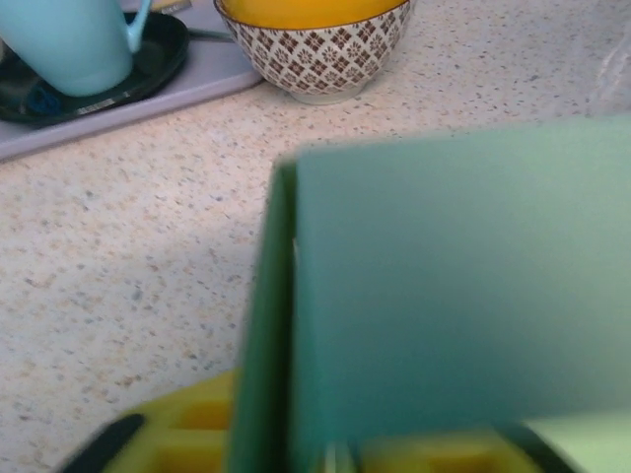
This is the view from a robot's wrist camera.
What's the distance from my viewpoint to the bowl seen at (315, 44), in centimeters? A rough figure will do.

18

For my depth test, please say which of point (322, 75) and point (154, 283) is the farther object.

point (322, 75)

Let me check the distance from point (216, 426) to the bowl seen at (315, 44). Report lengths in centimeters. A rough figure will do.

17

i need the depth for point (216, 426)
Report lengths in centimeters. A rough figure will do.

7

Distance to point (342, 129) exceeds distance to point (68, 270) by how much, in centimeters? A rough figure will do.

4

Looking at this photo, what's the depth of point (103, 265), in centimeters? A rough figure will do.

18

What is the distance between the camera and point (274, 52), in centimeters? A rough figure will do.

19

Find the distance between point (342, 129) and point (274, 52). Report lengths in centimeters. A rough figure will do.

6

